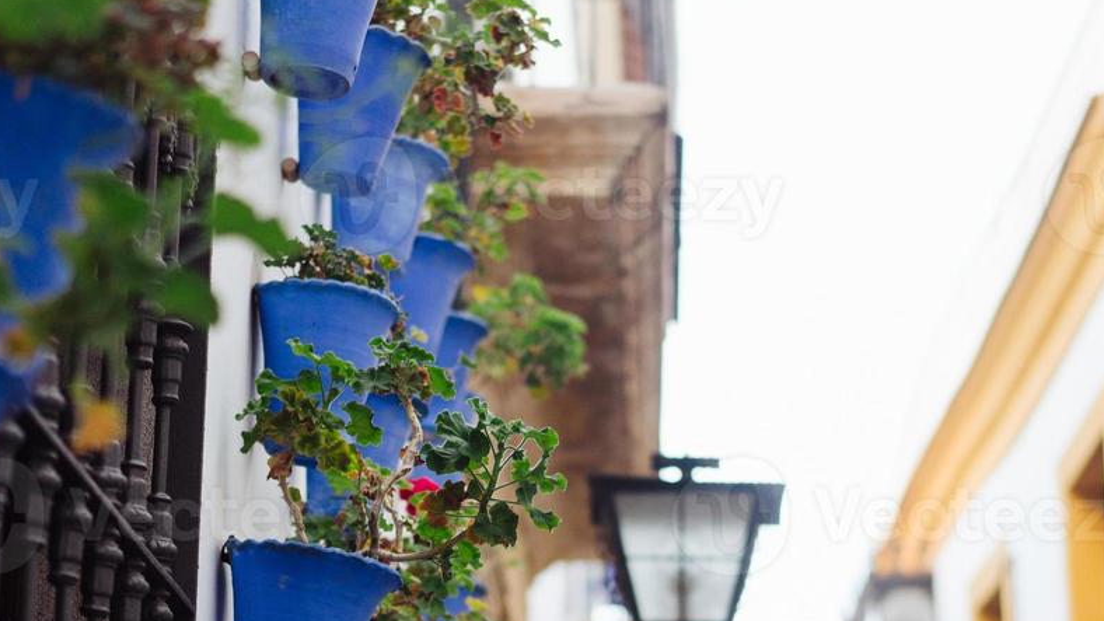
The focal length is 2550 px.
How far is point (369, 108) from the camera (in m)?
4.64
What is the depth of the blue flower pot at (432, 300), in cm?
568.8
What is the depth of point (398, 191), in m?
5.21
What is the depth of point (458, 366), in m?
6.14
